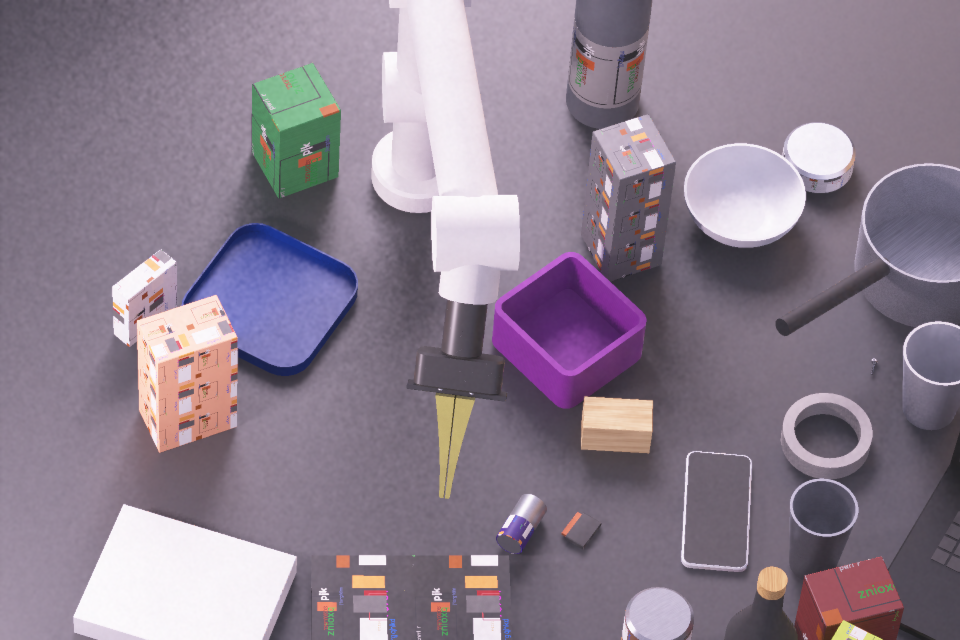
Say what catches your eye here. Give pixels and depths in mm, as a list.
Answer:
- can [820,156]: 5155 mm
- battery [521,524]: 4842 mm

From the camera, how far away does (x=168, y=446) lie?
16.102 feet

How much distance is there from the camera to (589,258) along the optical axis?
16.720 ft

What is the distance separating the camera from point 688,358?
5021 millimetres

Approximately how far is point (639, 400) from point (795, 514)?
23.6 centimetres

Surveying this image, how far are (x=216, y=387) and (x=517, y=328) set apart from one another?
0.354 meters

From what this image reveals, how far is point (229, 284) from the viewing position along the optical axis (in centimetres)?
504.6

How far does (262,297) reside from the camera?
503.7 cm

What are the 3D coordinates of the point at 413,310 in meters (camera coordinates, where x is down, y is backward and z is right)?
(-0.011, -5.041, -0.076)

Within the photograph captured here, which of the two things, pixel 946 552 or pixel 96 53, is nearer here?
pixel 946 552

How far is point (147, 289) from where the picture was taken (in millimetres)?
4936

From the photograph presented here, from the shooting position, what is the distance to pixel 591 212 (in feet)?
16.567

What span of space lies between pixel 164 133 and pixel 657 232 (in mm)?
603

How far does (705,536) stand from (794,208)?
1.511 feet

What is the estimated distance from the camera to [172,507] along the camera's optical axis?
4.870m

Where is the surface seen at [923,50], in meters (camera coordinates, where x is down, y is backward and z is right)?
(-0.326, -5.300, 0.536)

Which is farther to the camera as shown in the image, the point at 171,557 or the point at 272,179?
the point at 272,179
